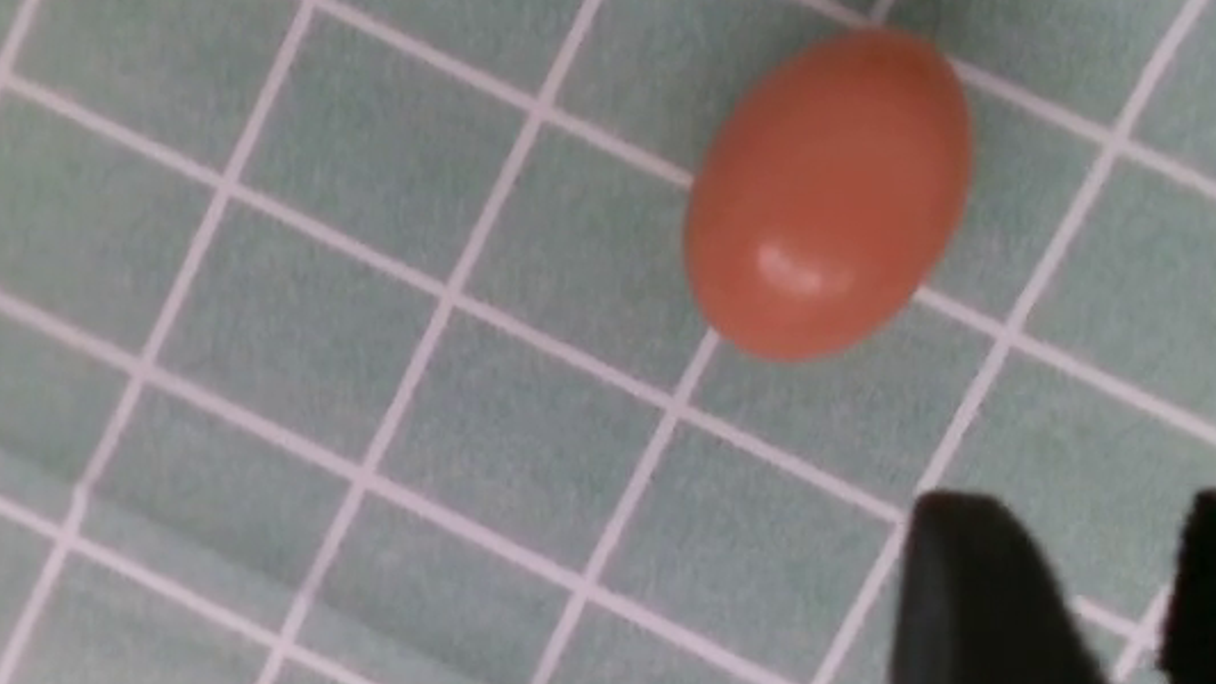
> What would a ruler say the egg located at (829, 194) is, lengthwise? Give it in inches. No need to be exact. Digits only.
2
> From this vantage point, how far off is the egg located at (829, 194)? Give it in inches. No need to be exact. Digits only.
9
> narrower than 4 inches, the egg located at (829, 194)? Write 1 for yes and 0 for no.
1
